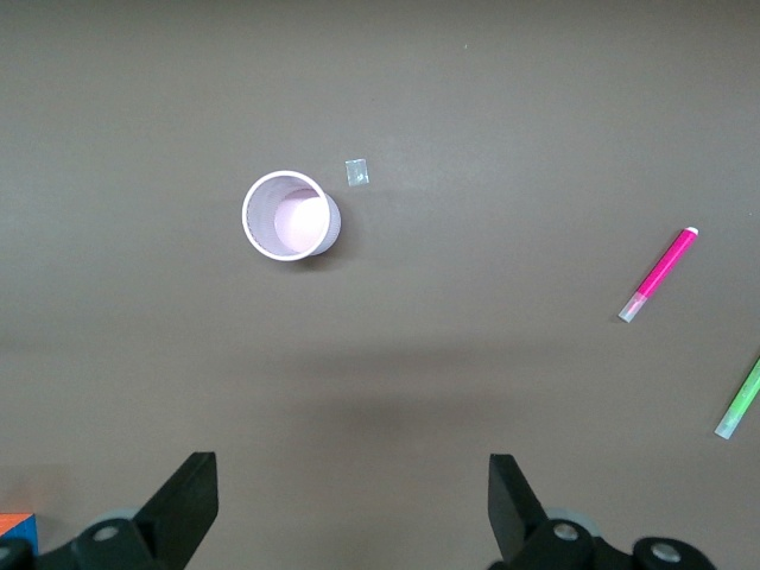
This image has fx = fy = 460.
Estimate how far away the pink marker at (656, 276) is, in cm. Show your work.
Actual size ≈ 13.1 cm
Endpoints: (623, 319), (694, 228)
Size in the image = √((694 − 623)² + (319 − 228)²) = 115 px
Depth = focal length × actual size ÷ size in the image = 460 × 13.1 ÷ 115 = 52.4 cm
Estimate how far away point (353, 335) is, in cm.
56.9
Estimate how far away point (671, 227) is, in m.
0.538
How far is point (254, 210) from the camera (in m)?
0.485
